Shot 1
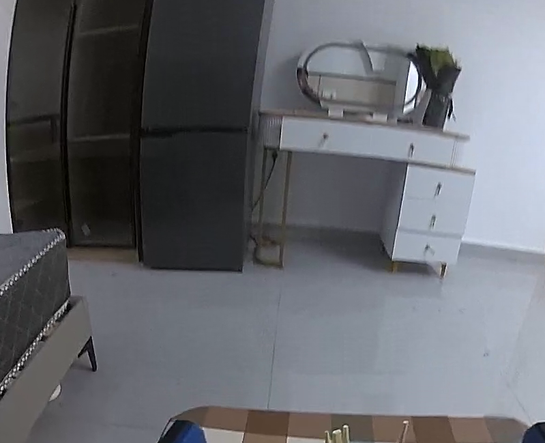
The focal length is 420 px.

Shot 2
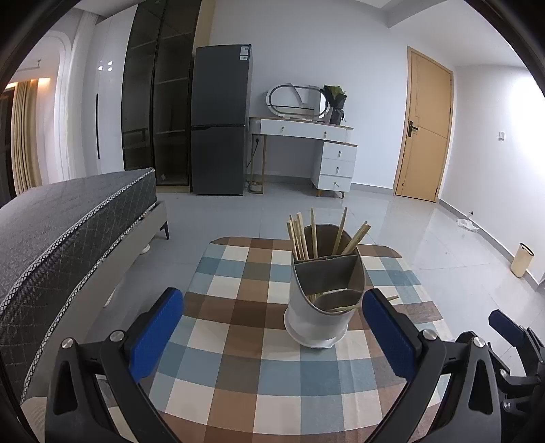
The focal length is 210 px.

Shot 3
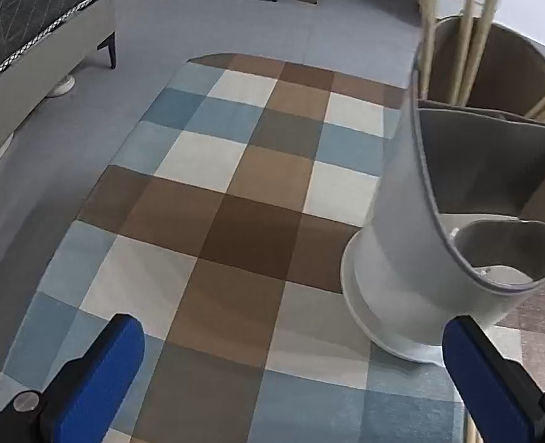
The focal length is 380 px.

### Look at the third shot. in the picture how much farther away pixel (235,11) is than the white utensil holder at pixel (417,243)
1.26 m.

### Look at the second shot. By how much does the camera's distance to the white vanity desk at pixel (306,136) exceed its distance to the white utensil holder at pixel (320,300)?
1.42 m.

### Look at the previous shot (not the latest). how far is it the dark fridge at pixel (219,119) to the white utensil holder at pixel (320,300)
1.72 m.

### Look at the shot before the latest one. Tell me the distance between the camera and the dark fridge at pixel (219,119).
1.54 m.

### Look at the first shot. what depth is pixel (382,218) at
2.34 m.

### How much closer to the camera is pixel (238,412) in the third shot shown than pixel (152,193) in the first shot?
1.64 m.

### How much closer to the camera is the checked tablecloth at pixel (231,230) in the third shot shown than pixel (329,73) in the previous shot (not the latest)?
1.47 m.

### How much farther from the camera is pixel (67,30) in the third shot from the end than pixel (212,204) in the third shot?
1.44 m.

